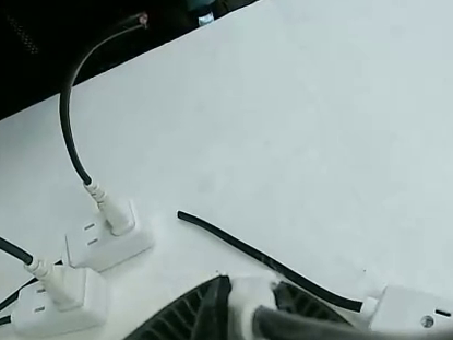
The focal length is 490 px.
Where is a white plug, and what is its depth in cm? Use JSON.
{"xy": [69, 299], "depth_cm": 26.2}
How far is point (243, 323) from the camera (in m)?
0.12
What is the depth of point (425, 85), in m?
0.30
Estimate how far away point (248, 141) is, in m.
0.32
